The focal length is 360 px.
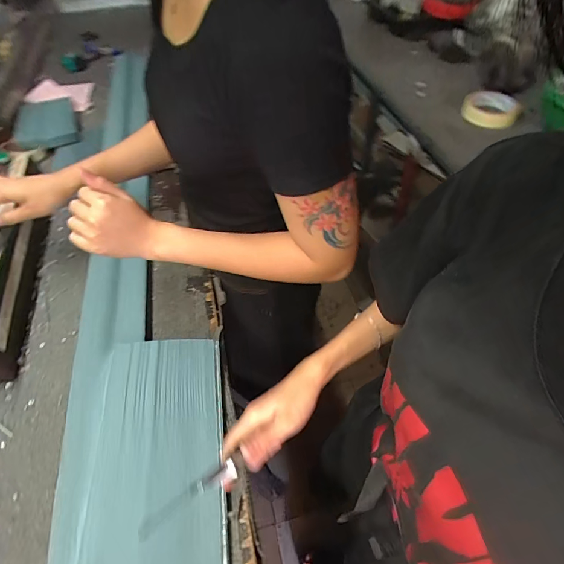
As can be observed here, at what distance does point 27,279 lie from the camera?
595 mm

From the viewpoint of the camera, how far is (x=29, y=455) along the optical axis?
43.7cm

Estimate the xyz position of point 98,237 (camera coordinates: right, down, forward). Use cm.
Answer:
(-21.7, -5.3, 42.6)

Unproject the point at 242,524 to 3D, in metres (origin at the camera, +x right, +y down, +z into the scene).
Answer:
(-0.043, 0.266, 0.394)

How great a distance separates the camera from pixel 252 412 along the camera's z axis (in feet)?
1.24

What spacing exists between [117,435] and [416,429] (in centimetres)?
34.0

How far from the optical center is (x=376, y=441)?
422mm

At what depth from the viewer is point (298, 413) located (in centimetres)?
37.1

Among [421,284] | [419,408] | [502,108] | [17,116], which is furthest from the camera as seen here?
[17,116]

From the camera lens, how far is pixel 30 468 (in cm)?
42.9

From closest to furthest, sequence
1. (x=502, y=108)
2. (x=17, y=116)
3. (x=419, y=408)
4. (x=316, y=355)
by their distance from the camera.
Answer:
(x=419, y=408)
(x=316, y=355)
(x=502, y=108)
(x=17, y=116)

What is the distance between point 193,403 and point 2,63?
119.7 centimetres

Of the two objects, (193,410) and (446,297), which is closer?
(446,297)

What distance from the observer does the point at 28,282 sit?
23.40 inches

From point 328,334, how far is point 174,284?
1.02m

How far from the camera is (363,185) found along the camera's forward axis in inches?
39.65

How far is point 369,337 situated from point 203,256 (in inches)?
9.19

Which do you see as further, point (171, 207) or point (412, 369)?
point (171, 207)

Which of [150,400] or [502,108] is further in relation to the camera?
[502,108]

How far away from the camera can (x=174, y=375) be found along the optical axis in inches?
18.78

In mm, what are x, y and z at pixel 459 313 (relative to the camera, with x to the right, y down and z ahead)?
(122, 22, 248)

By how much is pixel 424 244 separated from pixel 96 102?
1.01 m

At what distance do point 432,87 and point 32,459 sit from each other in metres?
0.95
